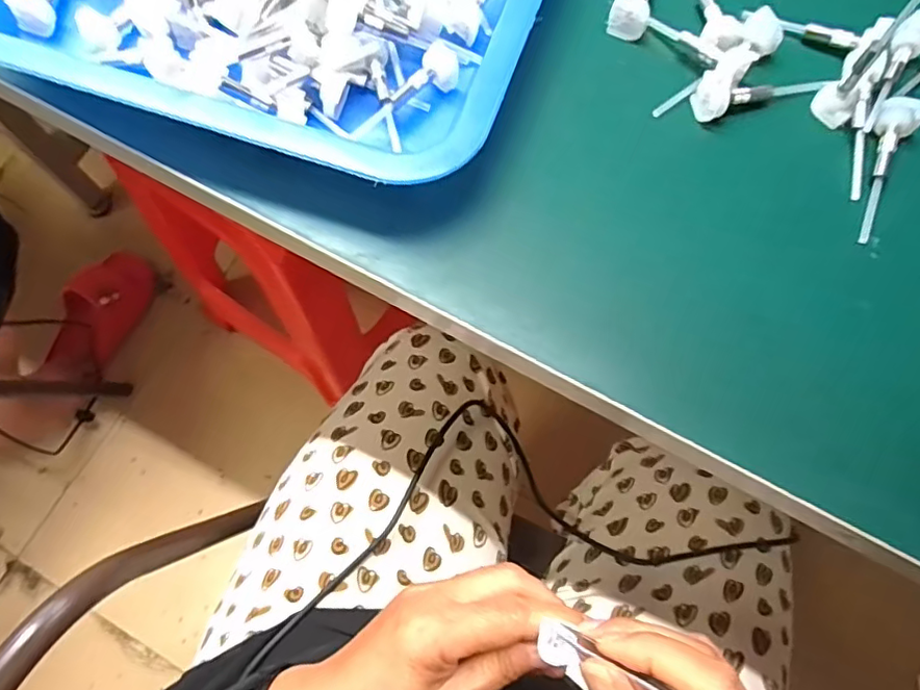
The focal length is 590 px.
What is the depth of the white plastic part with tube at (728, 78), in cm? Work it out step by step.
Edge pixels: (652, 114), (831, 81)
True span ≈ 8.4 cm
Span in pixels = √((831 − 652)² + (114 − 81)²) = 182 px
Depth = focal length × true span / span in pixels = 590 × 8.4 / 182 = 27.2 cm
